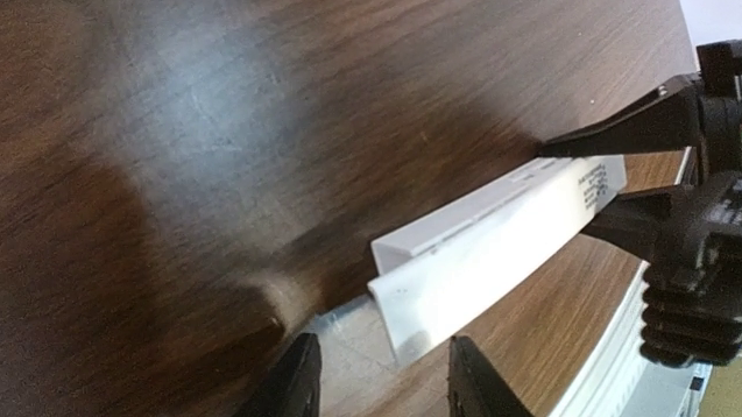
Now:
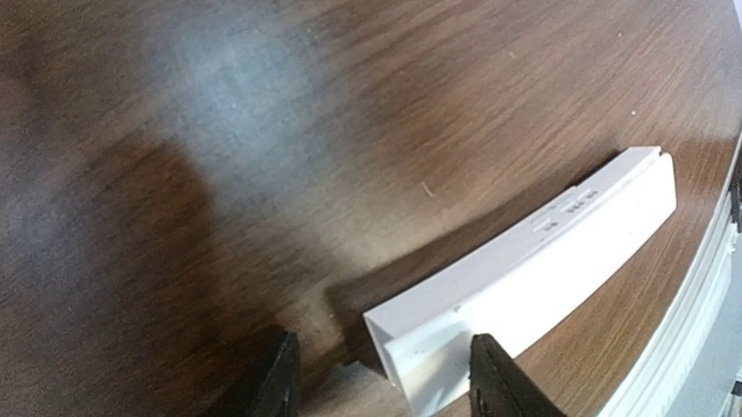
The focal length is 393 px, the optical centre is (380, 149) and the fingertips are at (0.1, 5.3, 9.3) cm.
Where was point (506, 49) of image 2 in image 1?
[486, 33]
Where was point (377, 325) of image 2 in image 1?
[388, 246]
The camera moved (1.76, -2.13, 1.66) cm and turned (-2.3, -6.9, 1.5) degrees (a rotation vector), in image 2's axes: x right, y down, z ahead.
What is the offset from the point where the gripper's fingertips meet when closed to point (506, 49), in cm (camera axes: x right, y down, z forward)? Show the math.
In image 1: (486, 33)
Lens distortion: small
Without the rotation = (486, 33) rotated by (2.3, 6.9, -1.5) degrees = (537, 7)
Disparity in y = 7 - 49 = -42 px
Pixels from centre = 7 - 149 = -142 px
Depth = (focal length · move down - pixels from centre · move ahead) / disparity = (393 · (-2.13) - (-142) · 1.66) / (-42) = (-837.09 - (-235.72)) / (-42) = -601.37 / (-42) = 14.3 cm
Right of the camera ≈ 4.8 cm
Down from the camera ≈ -3.8 cm
From the fingertips = (right, down, depth) - fingertips = (4.8, -3.8, 14.3) - (0.1, 5.3, 9.3) = (4.7, -9.1, 5.0) cm
Would closing now pinch that exact spot? no
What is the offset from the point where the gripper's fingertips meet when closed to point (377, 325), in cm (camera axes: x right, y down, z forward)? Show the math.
In image 1: (388, 246)
Lens distortion: too large to triangulate
Estimated depth ≈ 9.6 cm
Right of the camera ≈ -0.1 cm
Down from the camera ≈ 4.6 cm
From the fingertips = (right, down, depth) - fingertips = (-0.1, 4.6, 9.6) - (0.1, 5.3, 9.3) = (-0.2, -0.7, 0.3) cm
Would closing now pinch that exact spot? maybe
